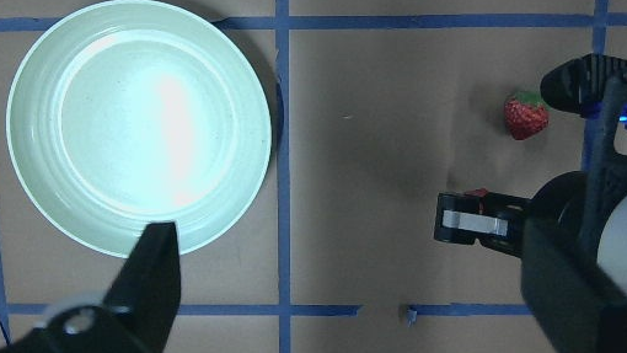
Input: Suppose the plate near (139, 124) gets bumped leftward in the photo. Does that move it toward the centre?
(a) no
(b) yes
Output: (a) no
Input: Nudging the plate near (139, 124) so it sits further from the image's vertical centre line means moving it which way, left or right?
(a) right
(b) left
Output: (b) left
